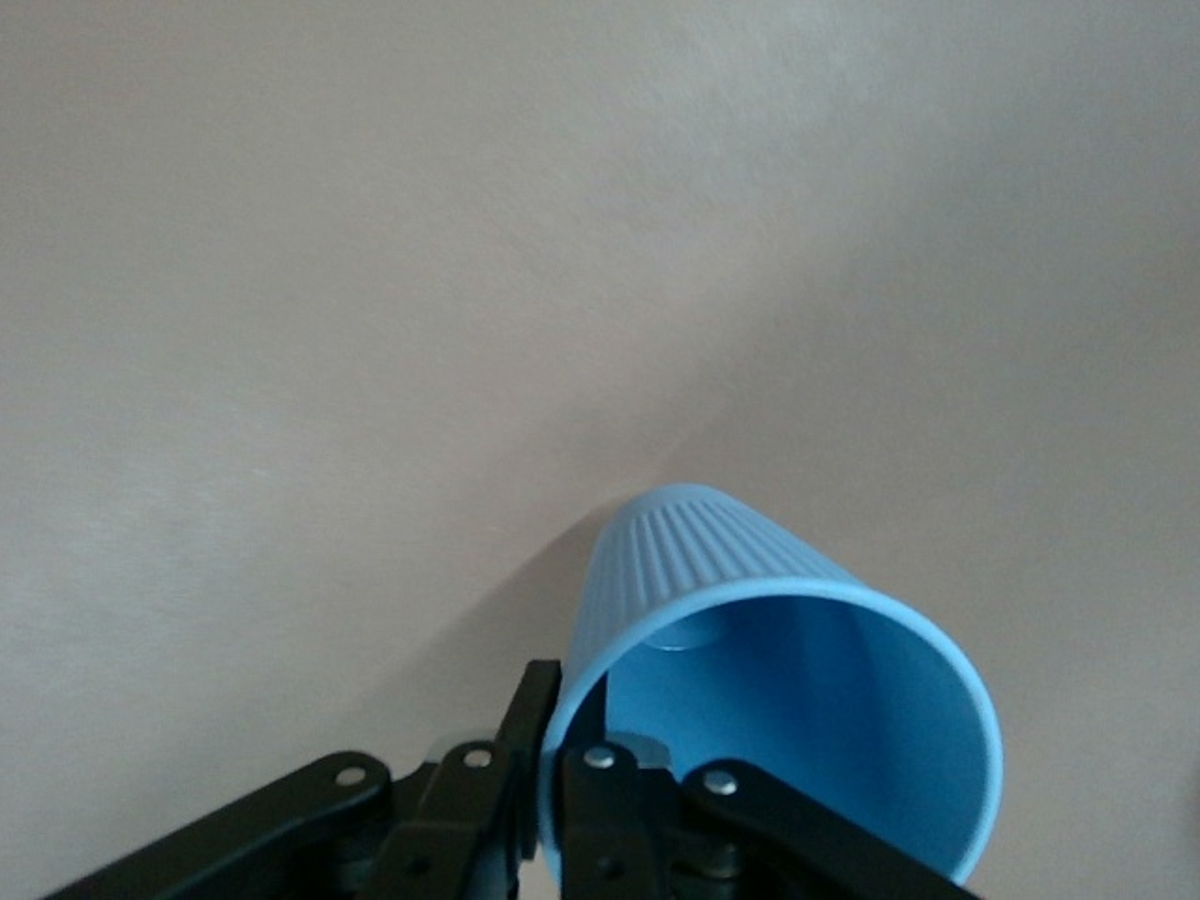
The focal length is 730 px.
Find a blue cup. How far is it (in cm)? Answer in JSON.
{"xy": [739, 645], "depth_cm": 23.7}
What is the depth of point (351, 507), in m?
0.251
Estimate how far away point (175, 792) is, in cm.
25.7
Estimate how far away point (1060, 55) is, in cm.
25.7
